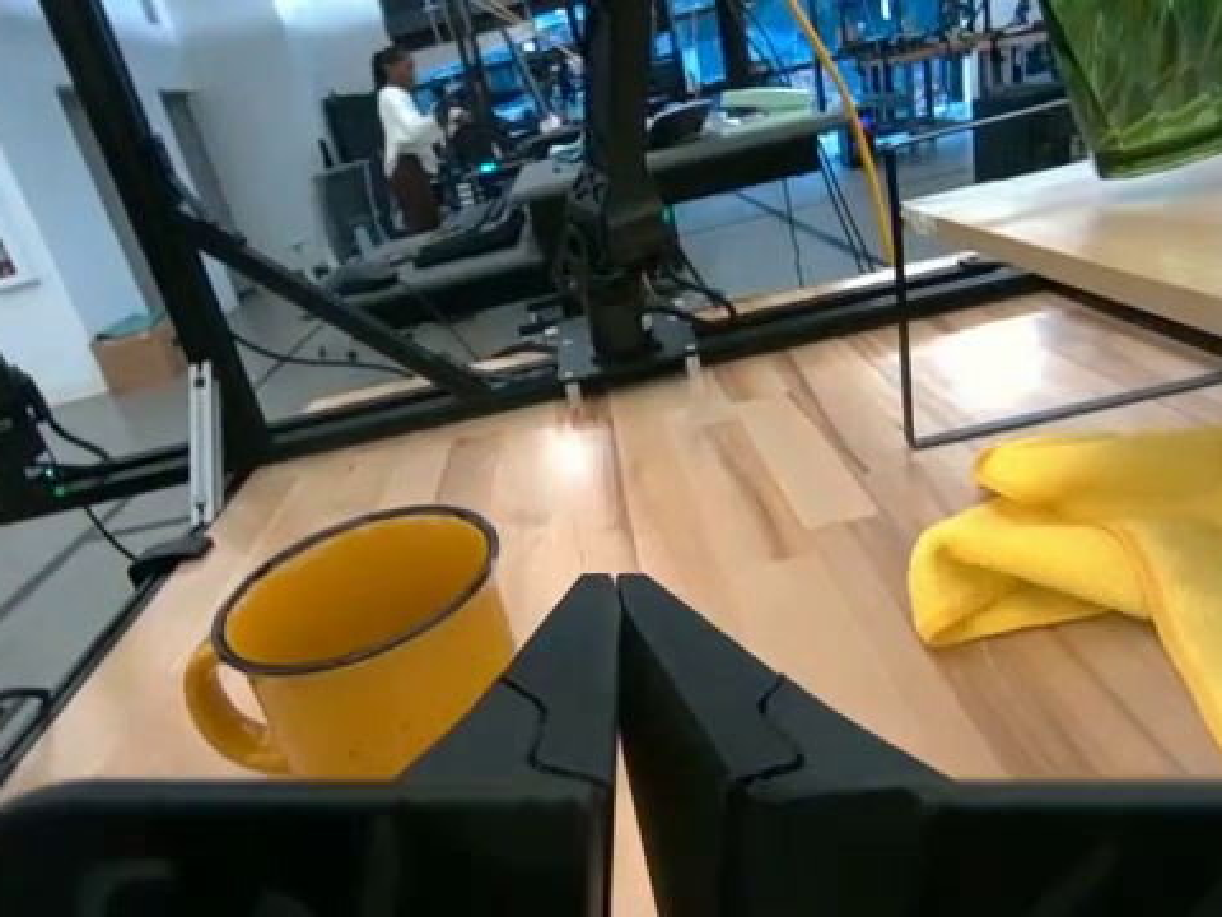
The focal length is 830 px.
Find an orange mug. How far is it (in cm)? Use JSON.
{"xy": [357, 696], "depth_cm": 27.3}
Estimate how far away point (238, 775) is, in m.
0.374
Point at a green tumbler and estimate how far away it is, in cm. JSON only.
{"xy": [1167, 62], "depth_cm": 32.1}
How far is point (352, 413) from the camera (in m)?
0.782
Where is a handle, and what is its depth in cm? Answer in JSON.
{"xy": [238, 737], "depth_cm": 33.9}
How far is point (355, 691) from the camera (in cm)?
27.2
